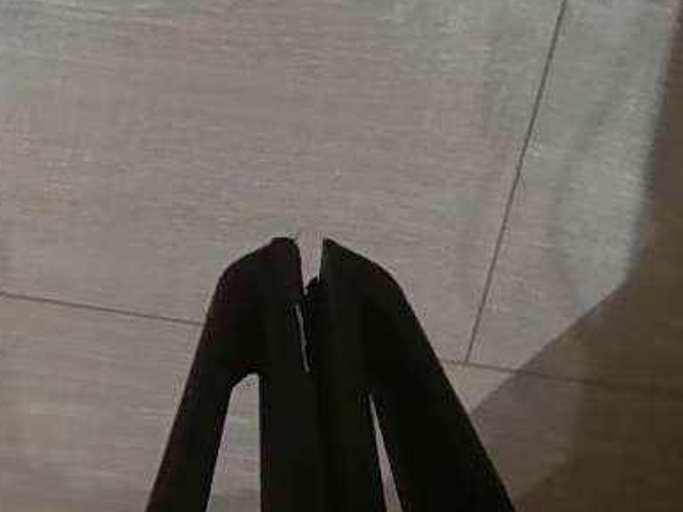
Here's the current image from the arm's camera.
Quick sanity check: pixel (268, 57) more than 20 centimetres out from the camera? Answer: yes
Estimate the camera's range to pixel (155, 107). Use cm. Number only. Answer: 42.9
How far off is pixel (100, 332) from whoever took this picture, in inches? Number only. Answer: 18.0
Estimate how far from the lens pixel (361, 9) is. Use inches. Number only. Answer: 16.7
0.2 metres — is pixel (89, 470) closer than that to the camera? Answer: no
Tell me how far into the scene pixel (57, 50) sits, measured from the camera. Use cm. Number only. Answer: 41.8
